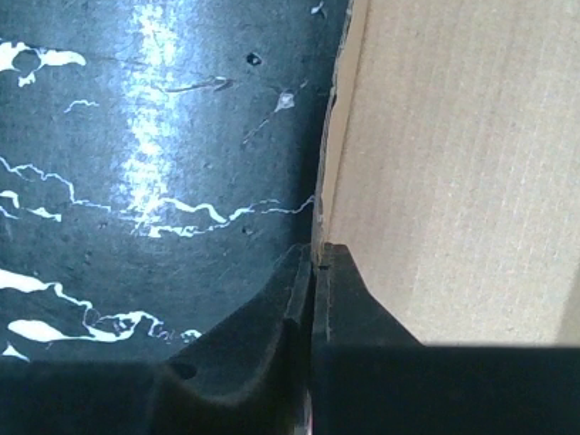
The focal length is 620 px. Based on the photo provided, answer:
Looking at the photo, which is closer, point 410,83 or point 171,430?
point 171,430

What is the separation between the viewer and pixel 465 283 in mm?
177

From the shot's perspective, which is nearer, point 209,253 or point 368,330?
point 368,330

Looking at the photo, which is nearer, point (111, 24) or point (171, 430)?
point (171, 430)

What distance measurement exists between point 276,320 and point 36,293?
115mm

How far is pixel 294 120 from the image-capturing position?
0.544 ft

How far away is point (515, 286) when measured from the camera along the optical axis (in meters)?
0.177

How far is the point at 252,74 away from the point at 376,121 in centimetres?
3.5

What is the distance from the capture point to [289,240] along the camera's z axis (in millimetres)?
178

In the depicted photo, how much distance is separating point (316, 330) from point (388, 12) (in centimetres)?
9.5

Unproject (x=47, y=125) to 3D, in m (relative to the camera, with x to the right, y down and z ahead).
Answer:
(-0.064, -0.025, 0.169)

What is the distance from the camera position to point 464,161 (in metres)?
0.165

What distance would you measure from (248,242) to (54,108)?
6.2 cm

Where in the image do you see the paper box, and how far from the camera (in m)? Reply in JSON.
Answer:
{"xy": [498, 149], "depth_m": 0.163}

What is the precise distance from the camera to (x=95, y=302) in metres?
0.186

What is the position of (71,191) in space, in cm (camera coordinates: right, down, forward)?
(-5.9, -0.7, 17.5)

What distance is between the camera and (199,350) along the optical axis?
0.279 feet

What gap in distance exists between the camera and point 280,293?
0.354ft
